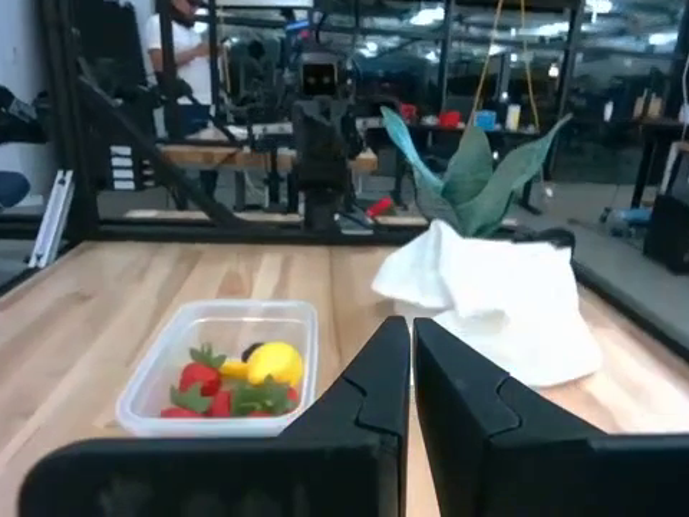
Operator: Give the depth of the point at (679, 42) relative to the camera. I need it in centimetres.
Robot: roughly 391 cm
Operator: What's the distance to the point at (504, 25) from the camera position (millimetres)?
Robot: roughly 4242 mm
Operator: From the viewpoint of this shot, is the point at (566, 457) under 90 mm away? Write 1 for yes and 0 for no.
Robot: 1
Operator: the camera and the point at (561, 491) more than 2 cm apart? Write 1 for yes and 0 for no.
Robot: 1
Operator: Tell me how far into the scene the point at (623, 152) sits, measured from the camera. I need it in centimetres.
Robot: roughly 442 cm
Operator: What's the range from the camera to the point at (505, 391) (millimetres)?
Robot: roughly 69 mm
